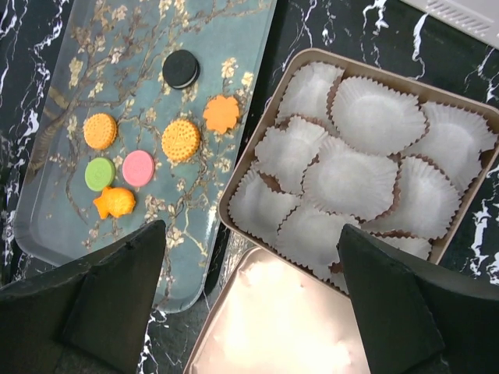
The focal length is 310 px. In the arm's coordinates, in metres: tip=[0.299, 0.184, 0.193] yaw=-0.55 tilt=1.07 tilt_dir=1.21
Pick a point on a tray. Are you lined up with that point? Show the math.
Tray: at (118, 42)
Where the gripper would land if lowered vertically: (303, 235)
Error right in the picture ~ -0.243 m
Error up in the picture ~ 0.266 m
Picture right, in the arm's axes = (cos(yaw), sin(yaw)) = (cos(-0.55), sin(-0.55)) = (0.853, -0.523)
Picture up, in the arm's axes = (-sin(yaw), cos(yaw)) = (0.523, 0.853)
Move = error right * picture right + error up * picture up = -0.243 * (0.853, -0.523) + 0.266 * (0.523, 0.853) = (-0.068, 0.354) m
Target = tip + move = (0.299, 0.184) + (-0.068, 0.354) = (0.231, 0.538) m
Length of the move = sqrt((-0.068)**2 + 0.354**2) = 0.360 m
Lined up (within 0.02 m)? 0.360 >= 0.02, so no
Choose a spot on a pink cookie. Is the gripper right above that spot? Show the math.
Pink cookie: at (137, 169)
Where the gripper would land if lowered vertically: (303, 235)
Error right in the picture ~ -0.202 m
Error up in the picture ~ 0.084 m
Picture right, in the arm's axes = (cos(yaw), sin(yaw)) = (cos(-0.55), sin(-0.55)) = (0.853, -0.523)
Picture up, in the arm's axes = (-sin(yaw), cos(yaw)) = (0.523, 0.853)
Move = error right * picture right + error up * picture up = -0.202 * (0.853, -0.523) + 0.084 * (0.523, 0.853) = (-0.128, 0.177) m
Target = tip + move = (0.299, 0.184) + (-0.128, 0.177) = (0.171, 0.361) m
Length of the move = sqrt((-0.128)**2 + 0.177**2) = 0.218 m
Lined up (within 0.02 m)? 0.218 >= 0.02, so no
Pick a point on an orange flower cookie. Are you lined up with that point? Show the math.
Orange flower cookie: at (221, 114)
Where the gripper would land if lowered vertically: (303, 235)
Error right in the picture ~ -0.087 m
Error up in the picture ~ 0.133 m
Picture right, in the arm's axes = (cos(yaw), sin(yaw)) = (cos(-0.55), sin(-0.55)) = (0.853, -0.523)
Picture up, in the arm's axes = (-sin(yaw), cos(yaw)) = (0.523, 0.853)
Move = error right * picture right + error up * picture up = -0.087 * (0.853, -0.523) + 0.133 * (0.523, 0.853) = (-0.005, 0.159) m
Target = tip + move = (0.299, 0.184) + (-0.005, 0.159) = (0.294, 0.343) m
Length of the move = sqrt((-0.005)**2 + 0.159**2) = 0.159 m
Lined up (within 0.02 m)? 0.159 >= 0.02, so no
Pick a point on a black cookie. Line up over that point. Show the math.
Black cookie: at (181, 66)
Where the gripper would land if lowered vertically: (303, 235)
Error right in the picture ~ -0.138 m
Error up in the picture ~ 0.202 m
Picture right, in the arm's axes = (cos(yaw), sin(yaw)) = (cos(-0.55), sin(-0.55)) = (0.853, -0.523)
Picture up, in the arm's axes = (-sin(yaw), cos(yaw)) = (0.523, 0.853)
Move = error right * picture right + error up * picture up = -0.138 * (0.853, -0.523) + 0.202 * (0.523, 0.853) = (-0.012, 0.244) m
Target = tip + move = (0.299, 0.184) + (-0.012, 0.244) = (0.287, 0.428) m
Length of the move = sqrt((-0.012)**2 + 0.244**2) = 0.244 m
Lined up to begin with (within 0.02 m)? 0.244 >= 0.02, so no
